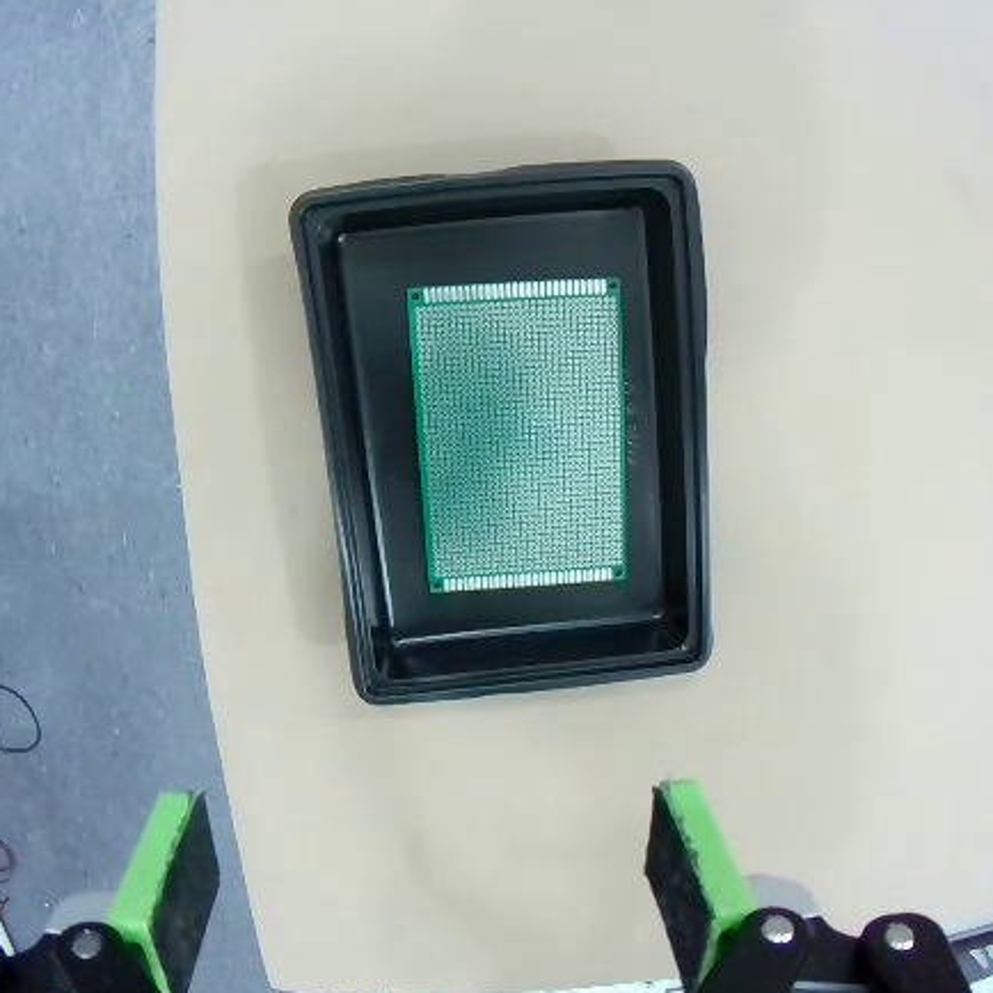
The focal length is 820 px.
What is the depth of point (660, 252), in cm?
27.4
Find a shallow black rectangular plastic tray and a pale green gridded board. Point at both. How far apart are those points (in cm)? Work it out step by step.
Shallow black rectangular plastic tray: pixel (376, 241), depth ≈ 28.9 cm
Pale green gridded board: pixel (518, 358), depth ≈ 30.1 cm
Gap in the image plane ≈ 6.7 cm
Depth gap = 30.1 - 28.9 = 1.2 cm
Straight-line distance = √(gap in the image plane² + depth gap²) = √(6.7² + 1.2²) = 6.8 cm
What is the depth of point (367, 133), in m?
0.28
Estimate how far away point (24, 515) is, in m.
1.24
